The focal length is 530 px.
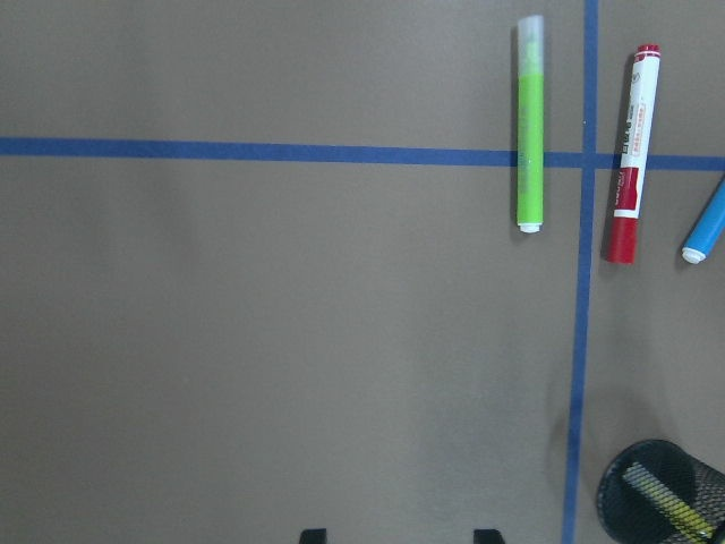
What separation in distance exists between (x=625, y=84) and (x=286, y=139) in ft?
0.754

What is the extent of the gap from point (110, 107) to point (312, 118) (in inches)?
4.41

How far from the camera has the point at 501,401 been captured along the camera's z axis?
0.354 metres

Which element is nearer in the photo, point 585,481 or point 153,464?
point 153,464

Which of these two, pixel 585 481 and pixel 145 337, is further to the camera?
pixel 585 481

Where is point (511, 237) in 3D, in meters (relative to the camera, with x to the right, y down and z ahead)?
(0.098, -0.024, 0.345)

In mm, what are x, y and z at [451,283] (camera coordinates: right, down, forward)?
(58, 6, 340)

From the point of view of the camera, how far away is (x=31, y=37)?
281 millimetres

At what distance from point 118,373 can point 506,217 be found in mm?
257

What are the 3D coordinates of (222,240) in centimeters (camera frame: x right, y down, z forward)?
(-8.2, -2.0, 31.0)

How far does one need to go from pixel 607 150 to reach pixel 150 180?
292 mm

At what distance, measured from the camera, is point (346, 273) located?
1.069 ft

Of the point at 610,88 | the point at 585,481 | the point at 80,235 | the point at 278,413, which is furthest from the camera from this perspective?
the point at 585,481

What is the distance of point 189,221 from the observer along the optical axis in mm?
305

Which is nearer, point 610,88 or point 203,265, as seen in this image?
point 203,265

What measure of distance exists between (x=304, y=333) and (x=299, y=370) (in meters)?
0.023

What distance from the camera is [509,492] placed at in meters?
0.361

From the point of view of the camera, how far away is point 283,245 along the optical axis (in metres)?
0.317

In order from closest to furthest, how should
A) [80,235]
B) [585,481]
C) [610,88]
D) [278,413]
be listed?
[80,235], [278,413], [610,88], [585,481]

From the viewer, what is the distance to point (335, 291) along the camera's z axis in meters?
0.326

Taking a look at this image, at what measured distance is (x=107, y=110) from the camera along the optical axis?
29.1 cm

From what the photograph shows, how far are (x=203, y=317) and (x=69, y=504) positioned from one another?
0.134 m

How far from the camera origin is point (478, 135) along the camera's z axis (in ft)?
1.097
